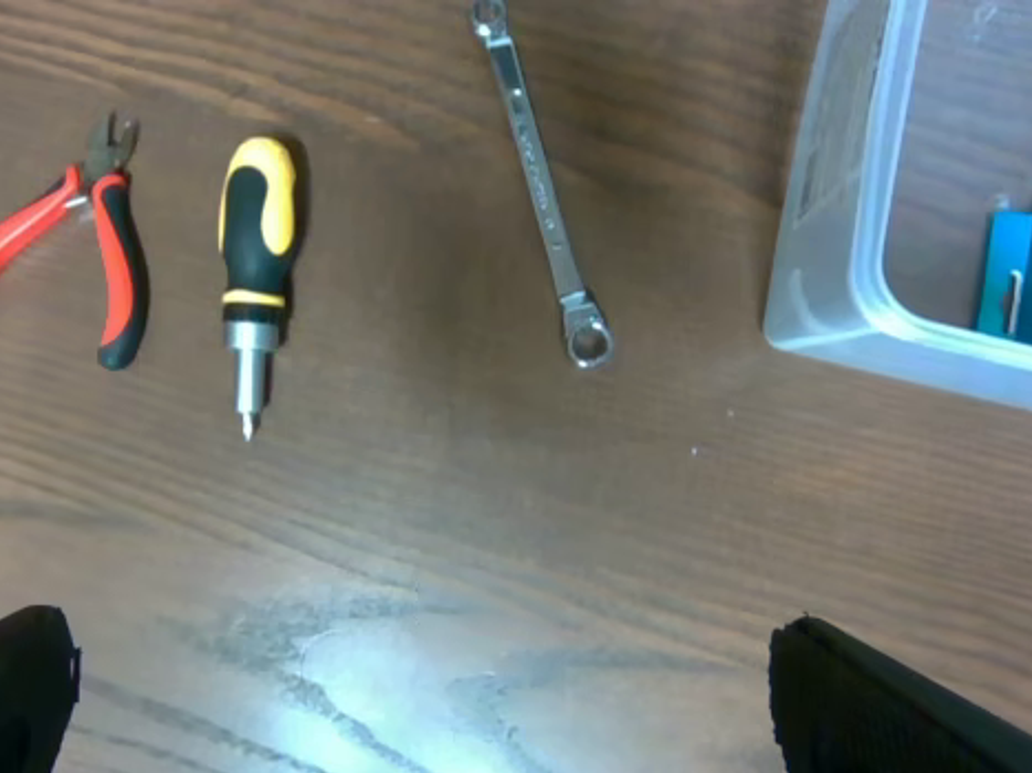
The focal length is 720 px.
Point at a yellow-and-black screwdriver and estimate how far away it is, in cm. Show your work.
Pixel: (259, 184)
Edge pixels: (258, 138), (258, 427)
Apparent size = 427 - 138 = 289 px
True size ≈ 11.6 cm
Depth = focal length × true size / apparent size = 720 × 11.6 / 289 = 28.9 cm
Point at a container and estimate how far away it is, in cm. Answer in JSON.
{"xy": [953, 80], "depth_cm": 29.6}
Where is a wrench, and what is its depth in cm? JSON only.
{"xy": [584, 323], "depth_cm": 29.1}
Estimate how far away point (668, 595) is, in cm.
28.5
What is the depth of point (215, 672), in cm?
29.1
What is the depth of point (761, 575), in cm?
28.4
